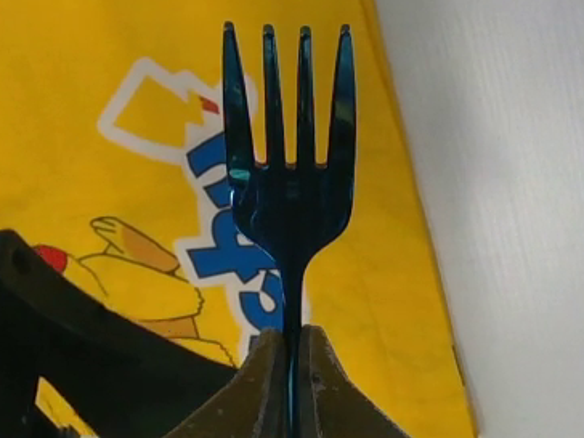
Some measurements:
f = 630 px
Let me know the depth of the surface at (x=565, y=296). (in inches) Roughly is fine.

13 in

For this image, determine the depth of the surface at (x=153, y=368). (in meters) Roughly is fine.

0.20 m

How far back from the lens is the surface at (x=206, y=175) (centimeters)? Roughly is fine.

40 cm

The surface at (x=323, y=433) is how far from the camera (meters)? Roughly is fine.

0.08 m

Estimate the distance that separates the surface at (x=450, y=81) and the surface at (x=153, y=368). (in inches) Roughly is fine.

8 in

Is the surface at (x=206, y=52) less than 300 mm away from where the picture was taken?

no

